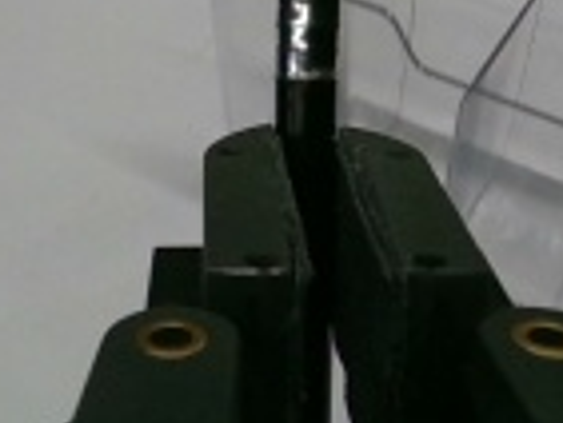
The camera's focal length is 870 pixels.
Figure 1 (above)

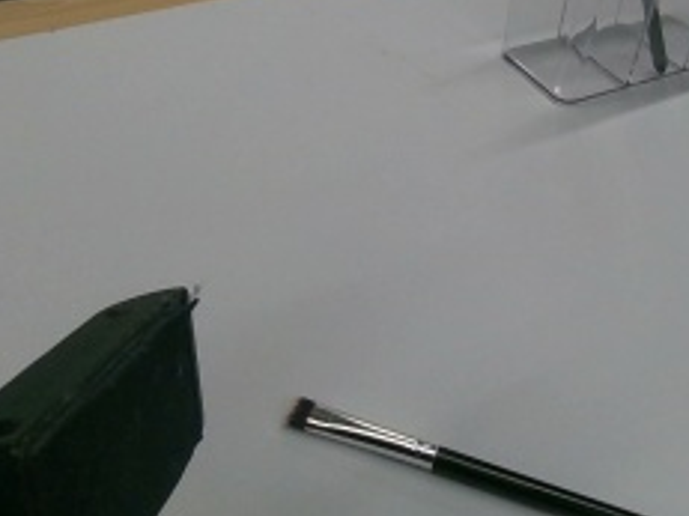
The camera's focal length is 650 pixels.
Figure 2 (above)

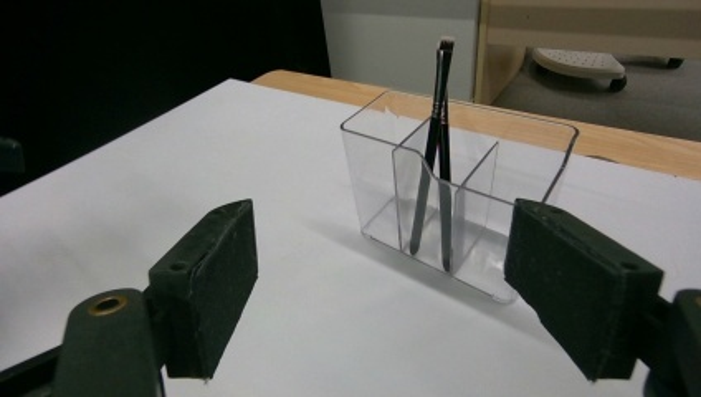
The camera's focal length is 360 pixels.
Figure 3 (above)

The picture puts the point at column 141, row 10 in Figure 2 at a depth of 42.7 cm.
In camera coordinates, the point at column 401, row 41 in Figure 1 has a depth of 22.5 cm.
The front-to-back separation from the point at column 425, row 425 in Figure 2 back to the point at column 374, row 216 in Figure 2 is 6.7 cm.
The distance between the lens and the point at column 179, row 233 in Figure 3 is 33.0 cm.
